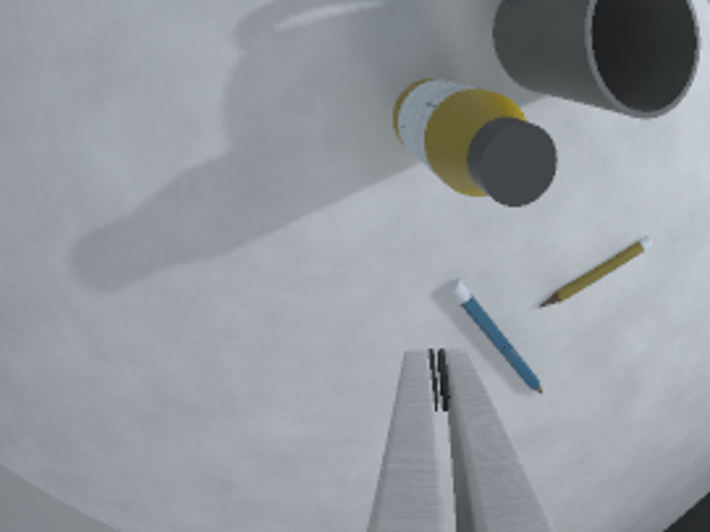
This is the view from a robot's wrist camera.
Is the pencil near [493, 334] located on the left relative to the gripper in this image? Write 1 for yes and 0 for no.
0
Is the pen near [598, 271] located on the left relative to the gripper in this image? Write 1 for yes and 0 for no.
0
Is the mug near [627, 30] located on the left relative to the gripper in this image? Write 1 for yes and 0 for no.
0
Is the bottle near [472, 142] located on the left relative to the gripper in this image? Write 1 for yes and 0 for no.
0
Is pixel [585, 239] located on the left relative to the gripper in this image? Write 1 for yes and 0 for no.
0
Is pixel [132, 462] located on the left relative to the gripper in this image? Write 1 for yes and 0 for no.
1
